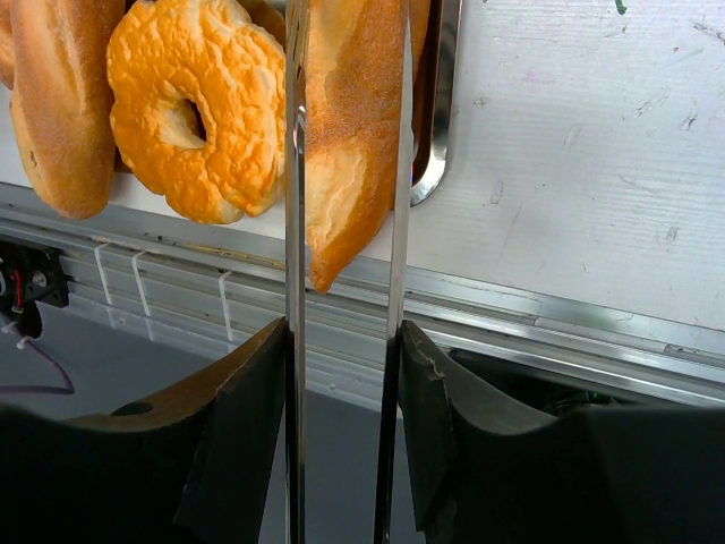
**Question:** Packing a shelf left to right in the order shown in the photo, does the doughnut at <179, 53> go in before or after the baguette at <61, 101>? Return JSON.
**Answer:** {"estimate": "after"}

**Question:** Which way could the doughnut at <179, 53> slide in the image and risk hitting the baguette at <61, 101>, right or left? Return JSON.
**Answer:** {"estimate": "left"}

